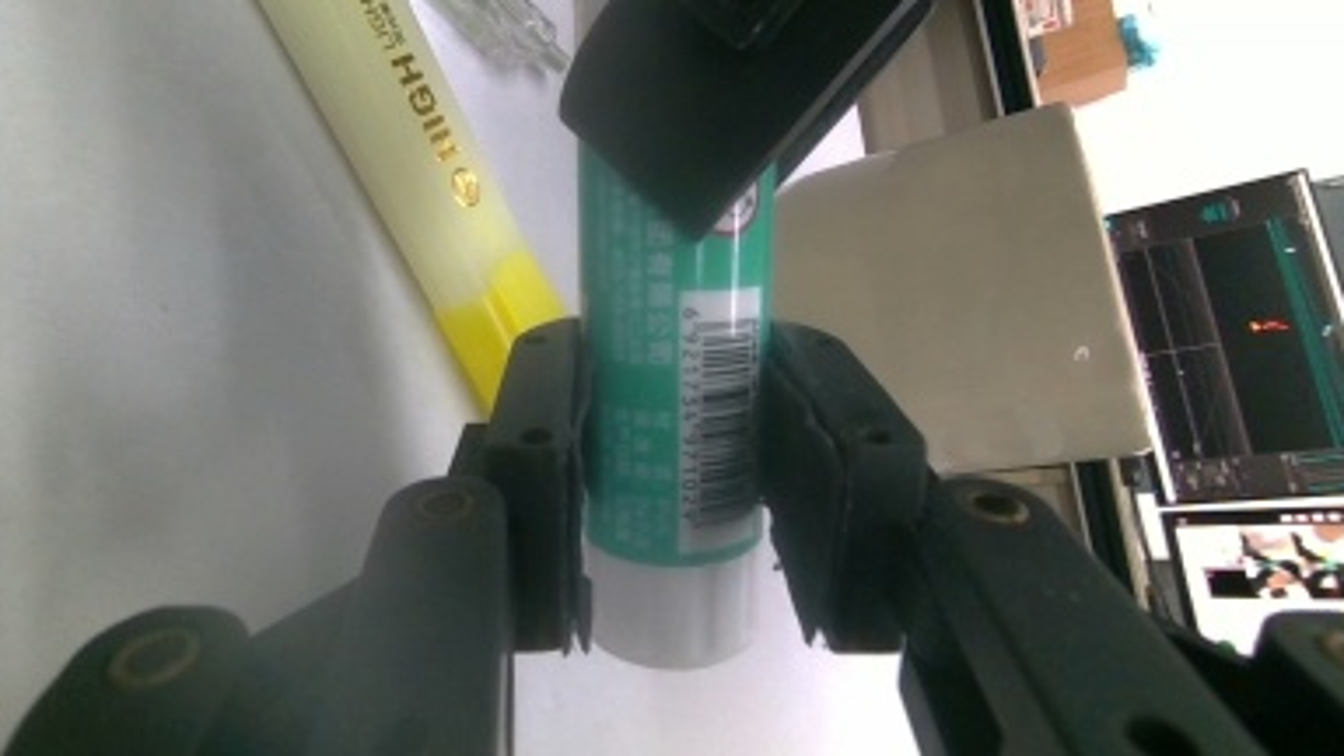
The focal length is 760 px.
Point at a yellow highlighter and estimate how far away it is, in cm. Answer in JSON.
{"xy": [390, 110], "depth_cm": 12.6}
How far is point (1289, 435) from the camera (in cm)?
134.7
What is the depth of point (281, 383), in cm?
11.6
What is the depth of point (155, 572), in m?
0.097
